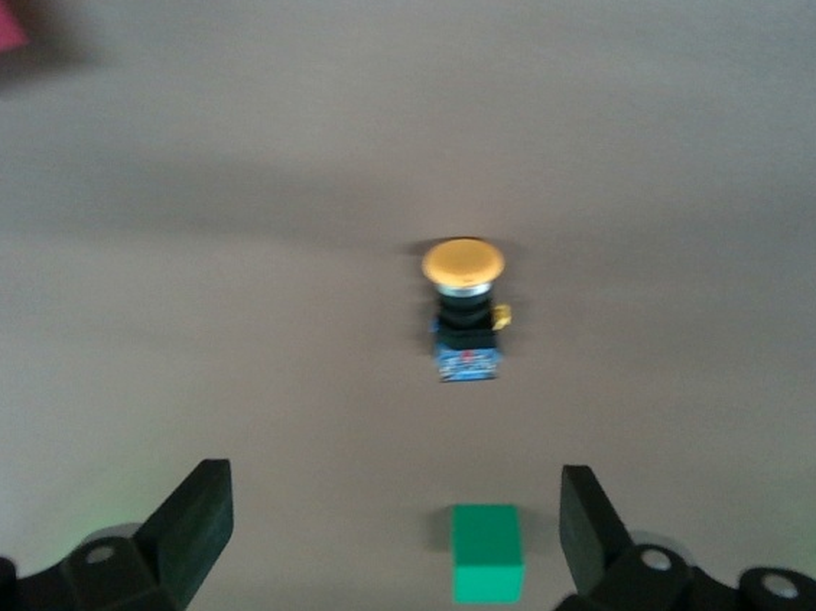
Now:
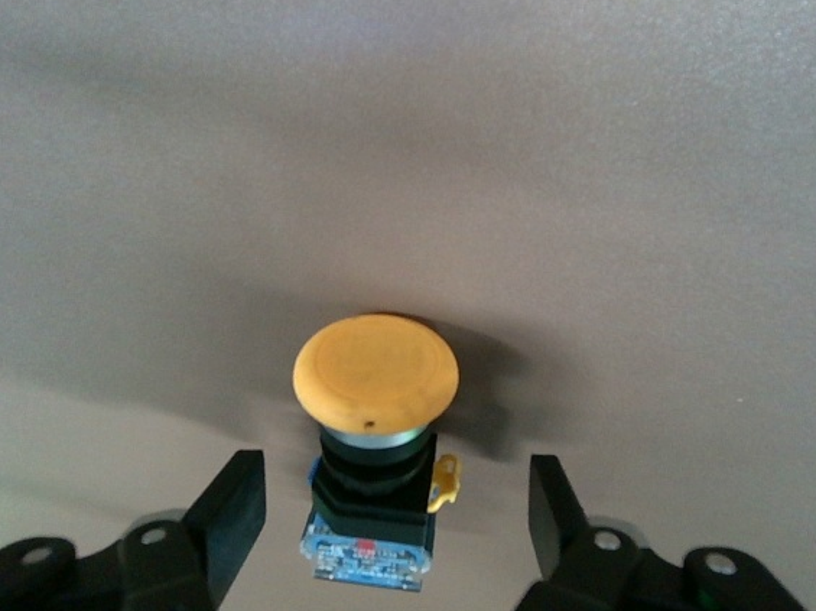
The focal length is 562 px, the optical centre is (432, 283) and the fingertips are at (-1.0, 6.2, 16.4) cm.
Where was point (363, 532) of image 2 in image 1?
[465, 346]
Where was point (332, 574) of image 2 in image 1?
[451, 377]
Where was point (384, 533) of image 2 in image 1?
[476, 344]
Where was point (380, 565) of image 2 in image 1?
[475, 365]
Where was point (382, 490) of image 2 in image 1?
[472, 320]
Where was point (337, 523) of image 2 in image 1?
[451, 343]
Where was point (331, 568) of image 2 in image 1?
[450, 373]
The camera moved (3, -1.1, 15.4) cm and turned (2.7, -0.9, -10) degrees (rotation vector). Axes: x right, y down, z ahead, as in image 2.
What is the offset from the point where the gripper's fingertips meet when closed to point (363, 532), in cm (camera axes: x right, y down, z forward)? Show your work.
Same point in image 1: (465, 346)
Lens distortion: small
Corrected for the turn = (465, 346) rotated by (-2.7, 0.9, 10) degrees = (460, 379)
Shift in y = 379 - 532 = -153 px
Pixels from centre = 379 - 283 = 96 px
Depth = (focal length · move down - pixels from centre · move ahead) / shift = (562 · (-1.1) - 96 · 15.4) / (-153) = (-618.2 - 1478.4) / (-153) = -2096.6 / (-153) = 13.7 cm
Right of the camera = (x - centre x) · depth / focal length = (363 - 432) · 13.7 / 562 = -1.7 cm
Down from the camera = (y - centre y) · depth / focal length = (532 - 283) · 13.7 / 562 = 6.1 cm
Offset = (right, down, depth) - fingertips = (-1.7, 6.1, 13.7) - (-1.0, 6.2, 16.4) = (-0.7, -0.1, -2.7) cm
Between the fingers? maybe
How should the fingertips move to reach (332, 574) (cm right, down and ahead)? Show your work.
Same point in image 1: (451, 377)
Lens distortion: small
Corrected for the turn = (451, 377) rotated by (-2.7, 0.9, 10) degrees = (441, 407)
Shift in y = 407 - 574 = -167 px
Pixels from centre = 407 - 283 = 124 px
Depth = (focal length · move down - pixels from centre · move ahead) / shift = (562 · (-1.1) - 124 · 15.4) / (-167) = (-618.2 - 1909.6) / (-167) = -2527.8 / (-167) = 15.1 cm
Right of the camera = (x - centre x) · depth / focal length = (332 - 432) · 15.1 / 562 = -2.7 cm
Down from the camera = (y - centre y) · depth / focal length = (574 - 283) · 15.1 / 562 = 7.8 cm
Offset = (right, down, depth) - fingertips = (-2.7, 7.8, 15.1) - (-1.0, 6.2, 16.4) = (-1.7, 1.6, -1.3) cm
Between the fingers? maybe
